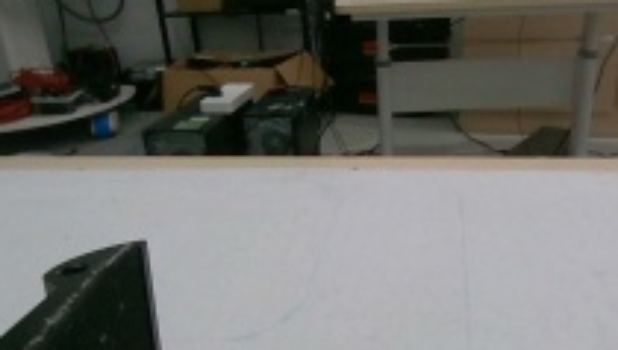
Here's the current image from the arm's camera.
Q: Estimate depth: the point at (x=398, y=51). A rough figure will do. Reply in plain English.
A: Depth: 9 feet.
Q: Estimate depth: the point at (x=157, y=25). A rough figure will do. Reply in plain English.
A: Depth: 11 feet.
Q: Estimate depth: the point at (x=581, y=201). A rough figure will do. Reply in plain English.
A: Depth: 1 foot.
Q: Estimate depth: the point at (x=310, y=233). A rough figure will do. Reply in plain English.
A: Depth: 1 foot.
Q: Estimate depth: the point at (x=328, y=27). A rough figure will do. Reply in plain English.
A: Depth: 9 feet.
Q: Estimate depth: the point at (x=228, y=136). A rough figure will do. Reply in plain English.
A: Depth: 6 feet.
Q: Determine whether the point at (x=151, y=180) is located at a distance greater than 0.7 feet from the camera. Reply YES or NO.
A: YES.
